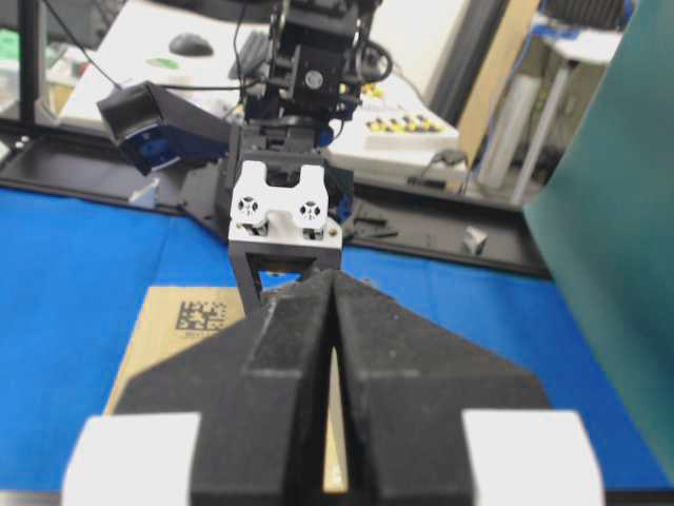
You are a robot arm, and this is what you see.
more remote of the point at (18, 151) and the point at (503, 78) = point at (503, 78)
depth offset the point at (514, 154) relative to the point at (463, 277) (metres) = 2.08
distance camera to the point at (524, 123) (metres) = 2.72
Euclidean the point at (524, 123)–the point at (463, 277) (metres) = 2.09
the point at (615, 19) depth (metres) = 2.49
